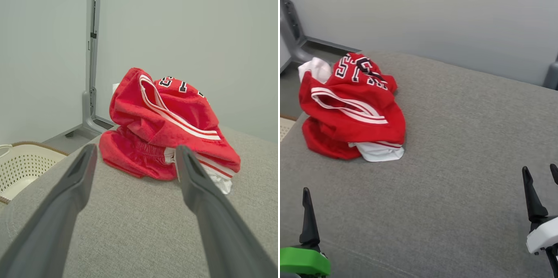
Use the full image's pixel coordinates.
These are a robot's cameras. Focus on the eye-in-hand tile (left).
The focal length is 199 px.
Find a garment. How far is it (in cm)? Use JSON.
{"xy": [162, 126], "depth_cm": 26.3}
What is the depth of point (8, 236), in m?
0.23
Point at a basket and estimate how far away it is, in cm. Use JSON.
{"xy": [11, 172], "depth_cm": 67.5}
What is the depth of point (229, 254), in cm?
5.7
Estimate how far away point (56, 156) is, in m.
0.68
